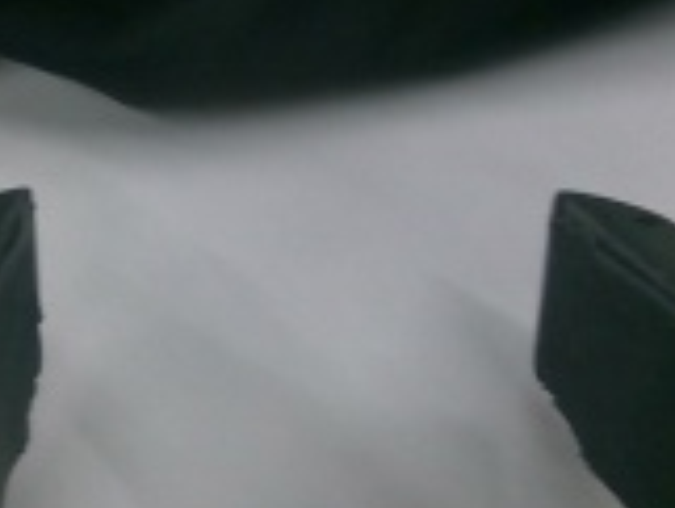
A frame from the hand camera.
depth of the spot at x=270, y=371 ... 12 cm
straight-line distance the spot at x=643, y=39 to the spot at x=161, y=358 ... 8 cm
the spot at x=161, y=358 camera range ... 12 cm
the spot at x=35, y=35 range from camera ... 11 cm
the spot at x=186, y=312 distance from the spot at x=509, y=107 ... 5 cm
